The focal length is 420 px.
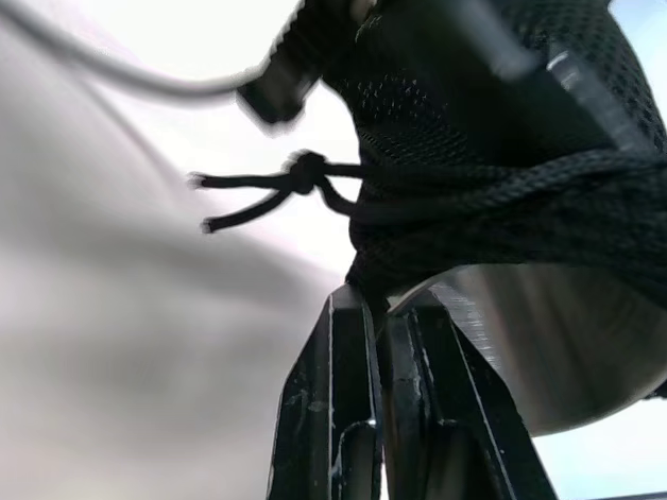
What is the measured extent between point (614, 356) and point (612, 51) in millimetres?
61

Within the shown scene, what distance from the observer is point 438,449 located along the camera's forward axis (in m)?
0.061

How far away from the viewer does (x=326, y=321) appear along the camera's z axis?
76 mm

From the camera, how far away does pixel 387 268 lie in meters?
0.083

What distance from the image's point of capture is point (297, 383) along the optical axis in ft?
0.210

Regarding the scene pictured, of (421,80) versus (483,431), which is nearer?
(483,431)

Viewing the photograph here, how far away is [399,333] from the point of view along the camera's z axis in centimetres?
7.5

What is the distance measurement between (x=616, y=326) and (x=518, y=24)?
65mm

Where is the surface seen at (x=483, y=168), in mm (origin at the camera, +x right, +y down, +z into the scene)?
(24, -13, 68)

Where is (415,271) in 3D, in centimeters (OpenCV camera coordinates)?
(1.5, 0.4, 7.9)

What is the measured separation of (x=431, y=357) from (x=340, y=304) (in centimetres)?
2.1

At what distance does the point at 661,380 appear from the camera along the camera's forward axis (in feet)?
0.253

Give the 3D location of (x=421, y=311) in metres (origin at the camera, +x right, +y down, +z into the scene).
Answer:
(0.016, 0.011, 0.078)

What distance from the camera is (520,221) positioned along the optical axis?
6.6 cm

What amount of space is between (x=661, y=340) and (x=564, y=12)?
6.2cm

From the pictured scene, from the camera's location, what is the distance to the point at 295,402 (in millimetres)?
62

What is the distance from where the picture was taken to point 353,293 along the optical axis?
0.086 meters
